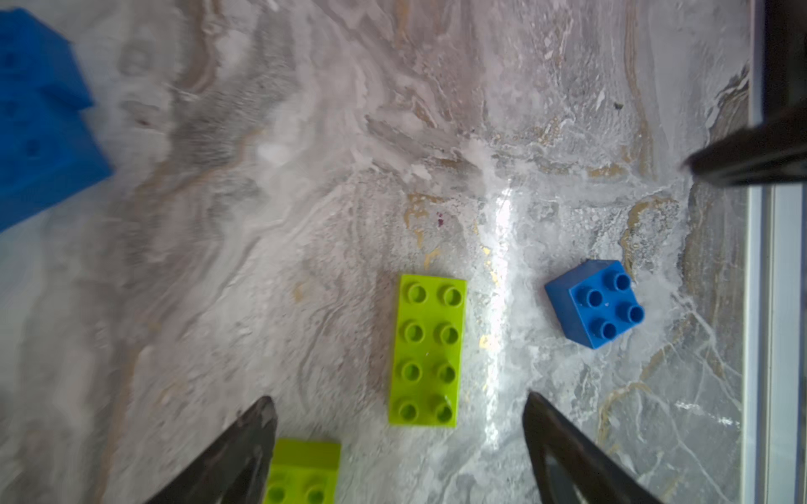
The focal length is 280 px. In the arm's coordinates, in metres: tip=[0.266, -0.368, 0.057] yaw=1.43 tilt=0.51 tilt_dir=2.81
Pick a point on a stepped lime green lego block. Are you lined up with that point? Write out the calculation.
Stepped lime green lego block: at (424, 389)
Where the gripper would land: (393, 368)
Error right in the picture ≈ 0.014 m
Error up in the picture ≈ -0.010 m
Picture right, in the arm's axes = (cos(yaw), sin(yaw)) = (cos(1.43), sin(1.43)) = (0.140, 0.990)
Picture up, in the arm's axes = (-sin(yaw), cos(yaw)) = (-0.990, 0.140)
Move = error right · picture right + error up · picture up = 0.014 · (0.140, 0.990) + (-0.010) · (-0.990, 0.140) = (0.012, 0.012) m
Target = tip + move = (0.266, -0.368) + (0.012, 0.012) = (0.278, -0.356) m
Length of the move = √(0.012² + 0.012²) = 0.017 m
Lined up (within 0.02 m)? 0.017 < 0.02, so yes
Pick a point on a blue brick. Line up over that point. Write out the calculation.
Blue brick: at (592, 298)
Where the gripper would land: (393, 368)
Error right in the picture ≈ 0.098 m
Error up in the picture ≈ 0.027 m
Picture right, in the arm's axes = (cos(yaw), sin(yaw)) = (cos(1.43), sin(1.43)) = (0.140, 0.990)
Picture up, in the arm's axes = (-sin(yaw), cos(yaw)) = (-0.990, 0.140)
Move = error right · picture right + error up · picture up = 0.098 · (0.140, 0.990) + 0.027 · (-0.990, 0.140) = (-0.013, 0.101) m
Target = tip + move = (0.266, -0.368) + (-0.013, 0.101) = (0.253, -0.267) m
Length of the move = √((-0.013)² + 0.101²) = 0.102 m
Lined up before the move (within 0.02 m)? 0.102 ≥ 0.02, so no
